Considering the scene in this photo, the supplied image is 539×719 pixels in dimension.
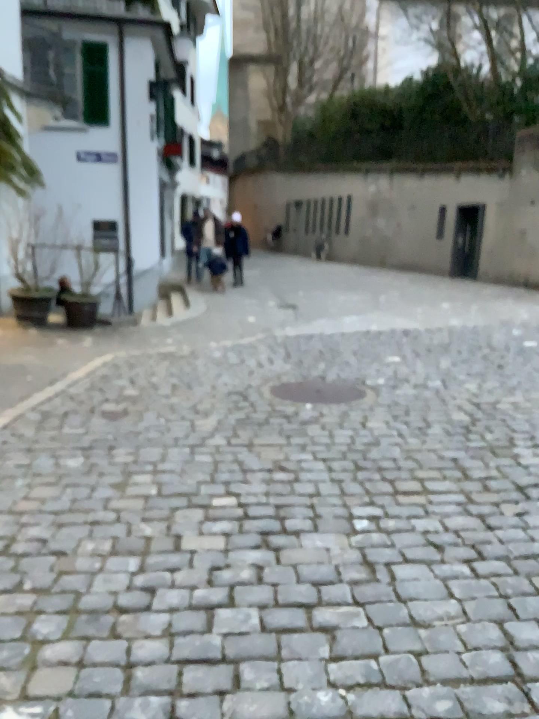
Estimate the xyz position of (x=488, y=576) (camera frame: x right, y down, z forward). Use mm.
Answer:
(812, 826, 2230)

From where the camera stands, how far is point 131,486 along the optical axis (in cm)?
300

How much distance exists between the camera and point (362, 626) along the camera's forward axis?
1.96m

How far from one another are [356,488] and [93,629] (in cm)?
147

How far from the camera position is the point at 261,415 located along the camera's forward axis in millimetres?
4129

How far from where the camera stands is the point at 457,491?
294 centimetres

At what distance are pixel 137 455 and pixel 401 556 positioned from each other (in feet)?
5.37

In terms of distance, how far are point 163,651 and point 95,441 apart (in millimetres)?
1967

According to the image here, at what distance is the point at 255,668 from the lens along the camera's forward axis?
1.78 metres

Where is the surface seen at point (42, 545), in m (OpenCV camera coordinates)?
(-0.91, 0.78, 2.44)

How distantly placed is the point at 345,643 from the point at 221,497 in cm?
114

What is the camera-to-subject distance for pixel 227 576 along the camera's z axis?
2.23 metres

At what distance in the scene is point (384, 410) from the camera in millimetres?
4309

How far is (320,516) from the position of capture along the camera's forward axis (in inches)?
107

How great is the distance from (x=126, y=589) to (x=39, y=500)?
2.97ft

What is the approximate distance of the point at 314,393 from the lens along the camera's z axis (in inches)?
186

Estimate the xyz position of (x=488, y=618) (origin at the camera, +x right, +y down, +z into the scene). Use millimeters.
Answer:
(727, 879, 1997)

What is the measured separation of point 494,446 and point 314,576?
1.75m
